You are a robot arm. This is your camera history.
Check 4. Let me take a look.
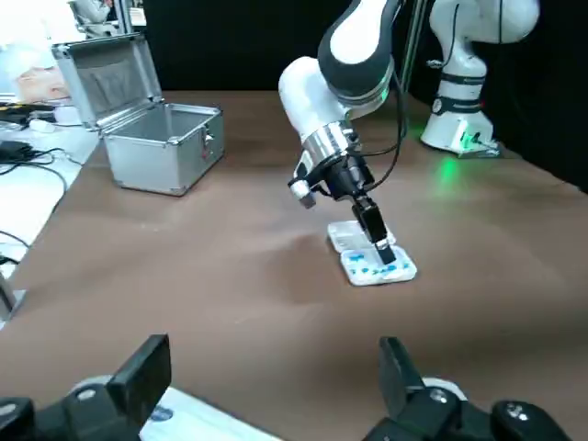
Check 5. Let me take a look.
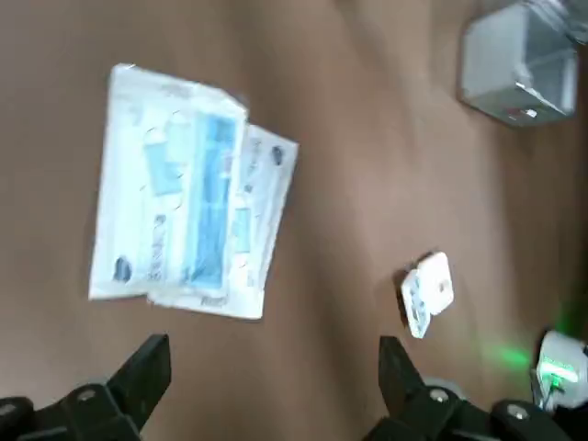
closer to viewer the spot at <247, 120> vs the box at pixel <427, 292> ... spot at <247, 120>
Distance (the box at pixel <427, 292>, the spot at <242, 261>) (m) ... 0.386
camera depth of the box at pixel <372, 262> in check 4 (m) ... 0.567
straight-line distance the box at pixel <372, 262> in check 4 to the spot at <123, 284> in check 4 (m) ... 0.381
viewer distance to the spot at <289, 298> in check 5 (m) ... 0.512
